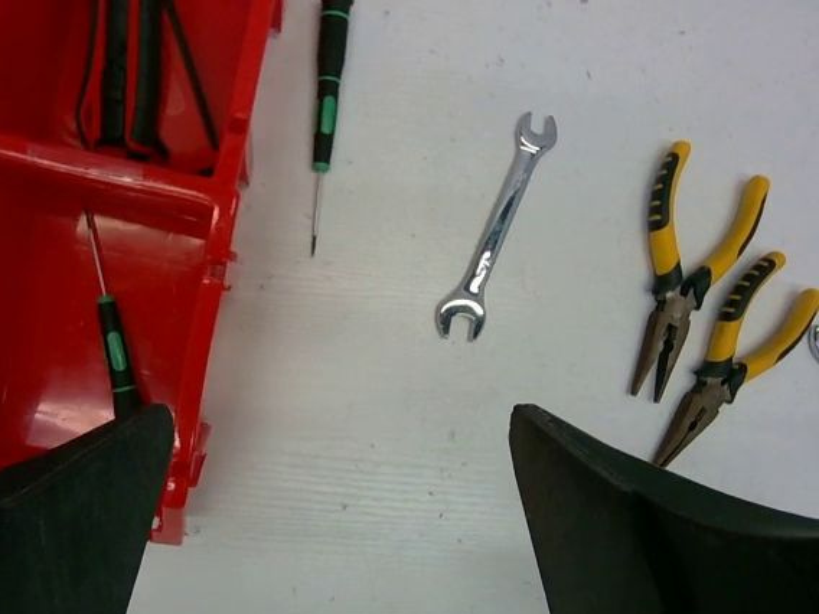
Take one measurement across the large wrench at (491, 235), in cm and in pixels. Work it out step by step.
Real size ≈ 12.2 cm
Opposite edges: (461, 315), (532, 131)
Size in the image = sqrt((532 - 461)^2 + (315 - 131)^2) = 197 px
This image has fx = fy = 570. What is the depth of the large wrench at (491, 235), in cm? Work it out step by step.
Distance from the camera = focal length * real size / size in the image = 570 * 12.2 / 197 = 35.3 cm
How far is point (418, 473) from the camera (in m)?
0.34
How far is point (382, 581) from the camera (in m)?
0.34
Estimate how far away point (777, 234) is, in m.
0.38
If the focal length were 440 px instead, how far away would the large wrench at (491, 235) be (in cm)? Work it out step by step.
Distance from the camera = focal length * real size / size in the image = 440 * 12.2 / 197 = 27.2 cm
